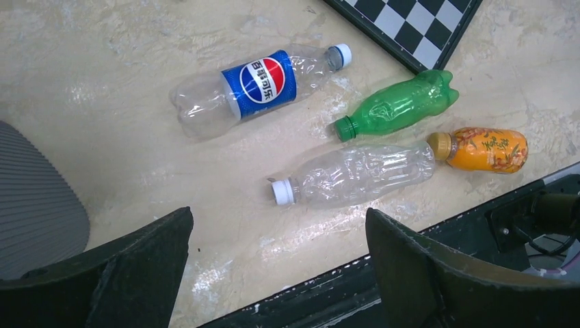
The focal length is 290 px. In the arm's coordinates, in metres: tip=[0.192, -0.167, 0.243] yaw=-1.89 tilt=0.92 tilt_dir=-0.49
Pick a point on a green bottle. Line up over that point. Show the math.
Green bottle: pixel (400, 104)
Where the gripper would land: (245, 196)
Gap right in the picture ≈ 0.187 m
Gap up in the picture ≈ 0.117 m
Picture right, in the arm's axes = (cos(yaw), sin(yaw)) = (cos(-1.89), sin(-1.89)) = (-0.314, -0.949)
Picture up, in the arm's axes = (-sin(yaw), cos(yaw)) = (0.949, -0.314)
Move = gap right × picture right + gap up × picture up = 0.187 × (-0.314, -0.949) + 0.117 × (0.949, -0.314) = (0.052, -0.214) m
Goal = tip + move = (0.192, -0.167) + (0.052, -0.214) = (0.244, -0.381) m
Length of the move = √(0.052² + (-0.214)²) = 0.220 m
Lined up already (within 0.02 m)? 0.220 ≥ 0.02, so no
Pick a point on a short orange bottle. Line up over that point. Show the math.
Short orange bottle: pixel (485, 149)
Where the gripper would land: (245, 196)
Gap right in the picture ≈ 0.308 m
Gap up in the picture ≈ 0.064 m
Picture right, in the arm's axes = (cos(yaw), sin(yaw)) = (cos(-1.89), sin(-1.89)) = (-0.314, -0.949)
Picture up, in the arm's axes = (-sin(yaw), cos(yaw)) = (0.949, -0.314)
Move = gap right × picture right + gap up × picture up = 0.308 × (-0.314, -0.949) + 0.064 × (0.949, -0.314) = (-0.036, -0.312) m
Goal = tip + move = (0.192, -0.167) + (-0.036, -0.312) = (0.156, -0.479) m
Length of the move = √((-0.036)² + (-0.312)²) = 0.314 m
Lined up already (within 0.02 m)? 0.314 ≥ 0.02, so no
